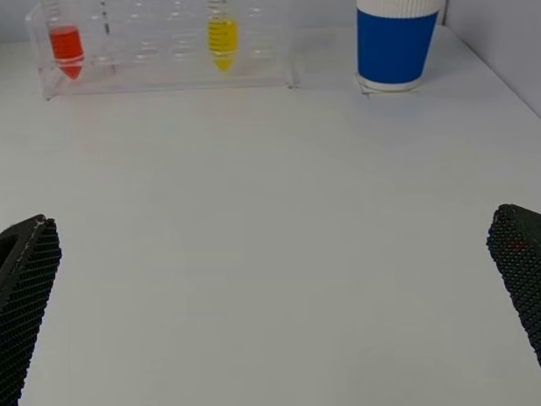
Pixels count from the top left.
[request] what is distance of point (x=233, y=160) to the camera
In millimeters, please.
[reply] Looks like 434mm.
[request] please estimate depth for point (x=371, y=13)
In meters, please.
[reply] It's about 0.502m away.
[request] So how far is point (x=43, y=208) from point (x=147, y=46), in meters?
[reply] About 0.237m apart.
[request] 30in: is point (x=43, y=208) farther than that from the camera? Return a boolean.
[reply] false
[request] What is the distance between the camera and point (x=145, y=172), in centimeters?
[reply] 42.2cm.
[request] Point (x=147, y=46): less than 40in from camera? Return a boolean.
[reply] true
